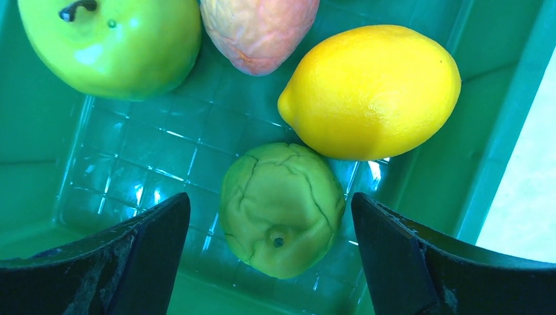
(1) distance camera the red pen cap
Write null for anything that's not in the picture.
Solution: null
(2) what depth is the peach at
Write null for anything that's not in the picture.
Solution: 129 millimeters
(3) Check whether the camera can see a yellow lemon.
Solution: yes
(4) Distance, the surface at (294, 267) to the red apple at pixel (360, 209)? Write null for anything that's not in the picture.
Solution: null
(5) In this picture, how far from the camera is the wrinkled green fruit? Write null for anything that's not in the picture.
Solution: 122 millimeters
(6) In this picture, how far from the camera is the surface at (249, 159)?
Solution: 141 millimeters
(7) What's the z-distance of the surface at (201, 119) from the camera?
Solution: 187 millimeters
